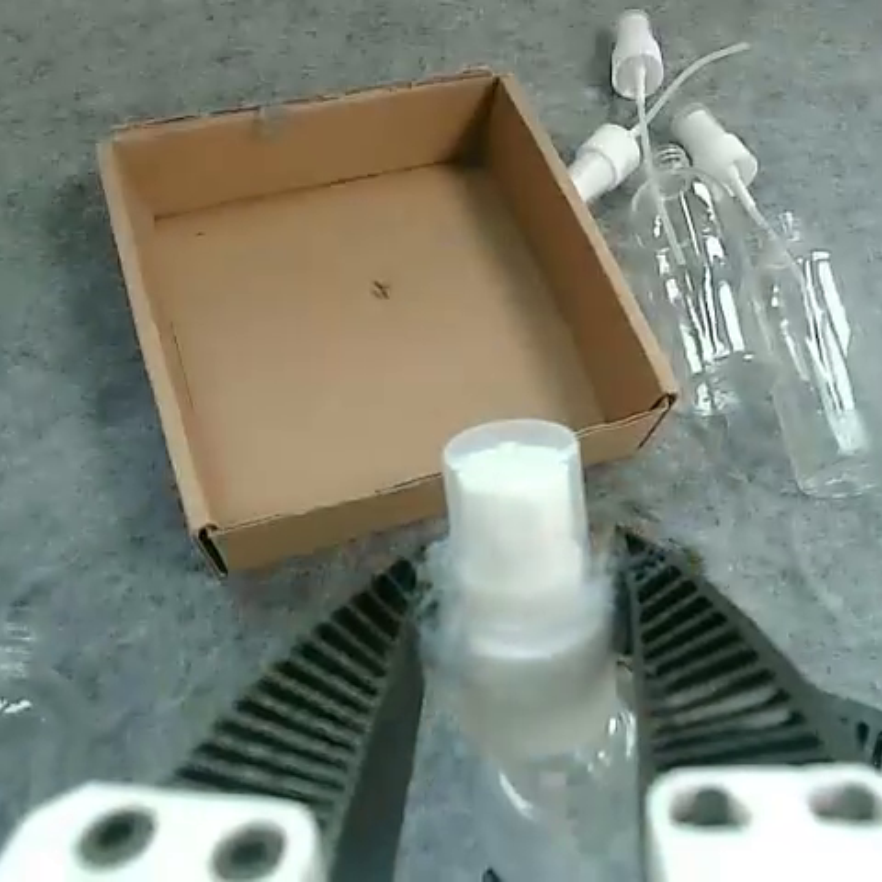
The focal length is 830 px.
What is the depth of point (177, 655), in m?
0.25
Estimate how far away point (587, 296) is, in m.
0.30
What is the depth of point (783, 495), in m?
0.30
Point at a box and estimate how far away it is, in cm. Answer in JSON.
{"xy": [366, 313], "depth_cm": 30.8}
